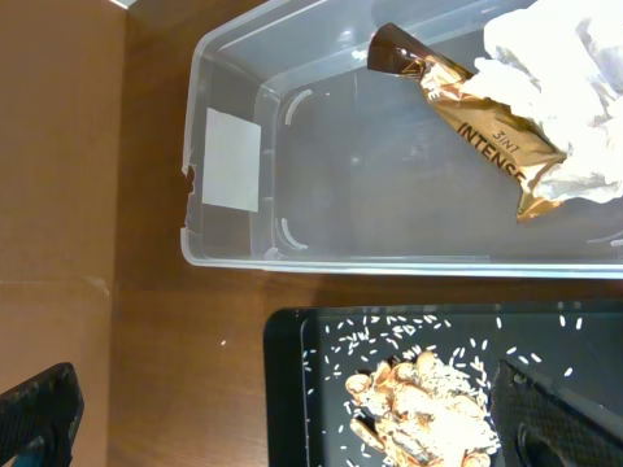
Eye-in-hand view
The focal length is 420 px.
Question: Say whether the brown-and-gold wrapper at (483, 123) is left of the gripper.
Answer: no

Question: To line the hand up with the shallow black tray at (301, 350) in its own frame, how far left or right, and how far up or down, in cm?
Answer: right 1.1 centimeters, down 18.2 centimeters

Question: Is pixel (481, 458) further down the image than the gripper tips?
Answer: yes

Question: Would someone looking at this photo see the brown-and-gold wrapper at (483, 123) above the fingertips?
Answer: yes

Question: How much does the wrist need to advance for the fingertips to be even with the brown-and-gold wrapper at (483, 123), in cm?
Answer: 19.8 centimeters

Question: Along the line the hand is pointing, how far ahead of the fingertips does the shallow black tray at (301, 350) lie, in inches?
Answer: 8.5 inches

